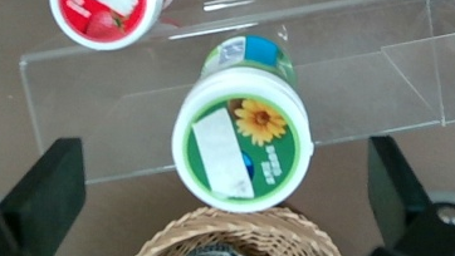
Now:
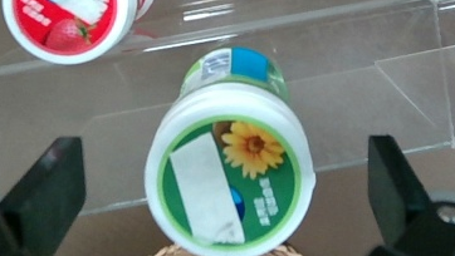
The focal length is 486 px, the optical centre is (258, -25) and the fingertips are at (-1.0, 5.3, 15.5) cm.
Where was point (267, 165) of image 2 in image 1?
[272, 134]
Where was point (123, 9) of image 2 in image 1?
[152, 2]
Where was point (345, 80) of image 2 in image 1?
[346, 65]
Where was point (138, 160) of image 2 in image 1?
[166, 131]
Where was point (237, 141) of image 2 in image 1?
[247, 115]
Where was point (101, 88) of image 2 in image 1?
[133, 70]
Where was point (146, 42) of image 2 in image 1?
[171, 30]
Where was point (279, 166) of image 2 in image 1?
[282, 136]
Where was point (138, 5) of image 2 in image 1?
out of view
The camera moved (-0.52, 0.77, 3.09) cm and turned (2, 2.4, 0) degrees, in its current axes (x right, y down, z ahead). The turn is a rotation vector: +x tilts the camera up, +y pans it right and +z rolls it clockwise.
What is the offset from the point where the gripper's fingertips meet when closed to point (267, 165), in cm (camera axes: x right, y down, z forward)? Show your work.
In image 1: (272, 134)
Lens distortion: small
Corrected for the turn = (272, 134) rotated by (-2, -2.4, 0) degrees = (252, 153)
Disparity in x = 252 − 267 = -15 px
Pixels from centre = 252 − 258 = -6 px
Depth = (focal length × move right − pixels from centre × move ahead) / disparity = (486 × (-0.52) − (-6) × 3.09) / (-15) = (-252.72 − (-18.54)) / (-15) = -234.18 / (-15) = 15.6 cm
Right of the camera = (x − centre x) × depth / focal length = (267 − 258) × 15.6 / 486 = 0.3 cm
Down from the camera = (y − centre y) × depth / focal length = (165 − (-25)) × 15.6 / 486 = 6.1 cm
From the fingertips = (right, down, depth) − fingertips = (0.3, 6.1, 15.6) − (-1.0, 5.3, 15.5) = (1.3, 0.8, 0.1) cm
If I closed now, would that point be between the fingertips? yes
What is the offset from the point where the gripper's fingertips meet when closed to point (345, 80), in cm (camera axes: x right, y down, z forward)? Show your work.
In image 1: (346, 65)
Lens distortion: small
Corrected for the turn = (346, 65) rotated by (-2, -2.4, 0) degrees = (326, 82)
Disparity in x = 326 − 345 = -19 px
Pixels from centre = 326 − 258 = 68 px
Depth = (focal length × move right − pixels from centre × move ahead) / disparity = (486 × (-0.52) − 68 × 3.09) / (-19) = (-252.72 − 210.12) / (-19) = -462.84 / (-19) = 24.4 cm
Right of the camera = (x − centre x) × depth / focal length = (345 − 258) × 24.4 / 486 = 4.4 cm
Down from the camera = (y − centre y) × depth / focal length = (80 − (-25)) × 24.4 / 486 = 5.3 cm
From the fingertips = (right, down, depth) − fingertips = (4.4, 5.3, 24.4) − (-1.0, 5.3, 15.5) = (5.4, 0.0, 8.9) cm
If I closed now, would that point be between the fingertips? no
